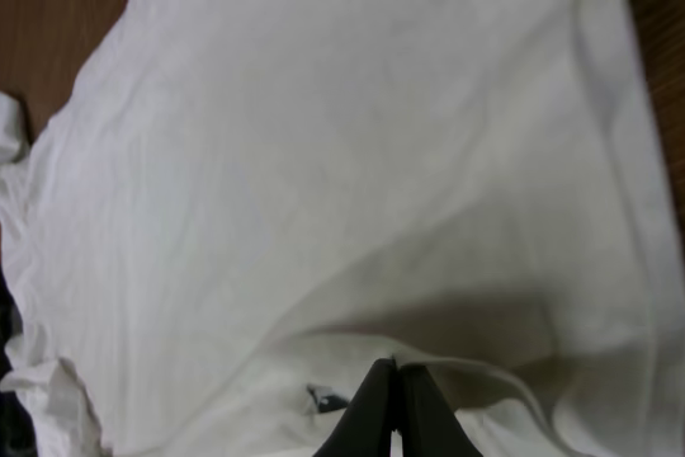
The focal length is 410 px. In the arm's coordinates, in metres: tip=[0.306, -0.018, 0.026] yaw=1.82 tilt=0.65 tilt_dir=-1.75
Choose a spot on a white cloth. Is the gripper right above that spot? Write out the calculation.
White cloth: at (344, 165)
Spot straight below the gripper: (465, 327)
Error right in the picture ~ -0.047 m
Error up in the picture ~ 0.047 m
Picture right, in the arm's axes = (cos(yaw), sin(yaw)) = (cos(1.82), sin(1.82)) = (-0.247, 0.969)
Picture up, in the arm's axes = (-sin(yaw), cos(yaw)) = (-0.969, -0.247)
Move = error right * picture right + error up * picture up = -0.047 * (-0.247, 0.969) + 0.047 * (-0.969, -0.247) = (-0.034, -0.057) m
Target = tip + move = (0.306, -0.018) + (-0.034, -0.057) = (0.272, -0.075) m
Length of the move = sqrt((-0.034)**2 + (-0.057)**2) = 0.066 m
Lined up (within 0.02 m)? 0.066 >= 0.02, so no
